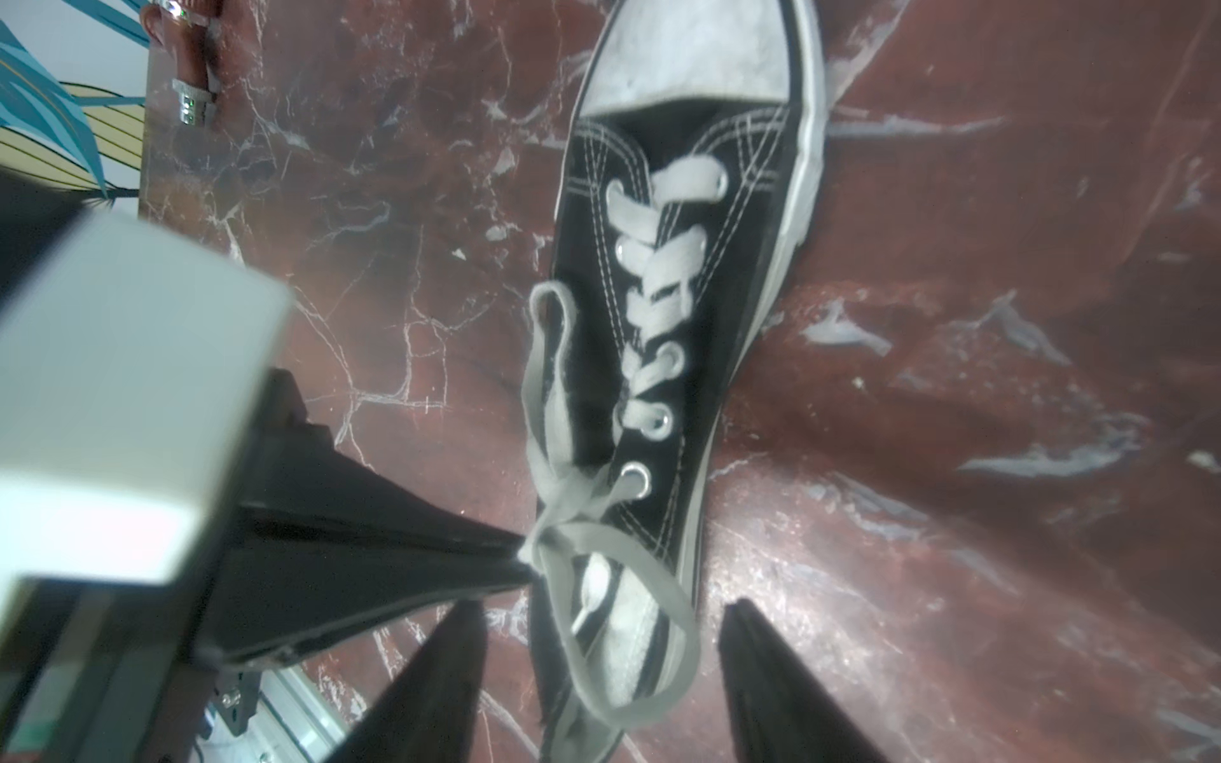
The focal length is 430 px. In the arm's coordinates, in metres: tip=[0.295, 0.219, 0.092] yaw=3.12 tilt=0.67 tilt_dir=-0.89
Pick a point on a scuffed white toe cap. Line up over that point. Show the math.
Scuffed white toe cap: pixel (680, 49)
Spot straight below the gripper: (652, 568)
Error right in the picture ≈ 0.009 m
Error up in the picture ≈ 0.140 m
Picture right, in the arm's axes = (cos(yaw), sin(yaw)) = (cos(3.12), sin(3.12)) = (-1.000, 0.022)
Picture up, in the arm's axes = (-sin(yaw), cos(yaw)) = (-0.022, -1.000)
Move = error right * picture right + error up * picture up = 0.009 * (-1.000, 0.022) + 0.140 * (-0.022, -1.000) = (-0.012, -0.140) m
New position = tip + move = (0.295, 0.219) + (-0.012, -0.140) = (0.283, 0.079) m
Distance to move = sqrt((-0.012)^2 + (-0.140)^2) = 0.141 m
Lined up before the move (within 0.02 m)? 0.141 >= 0.02, so no
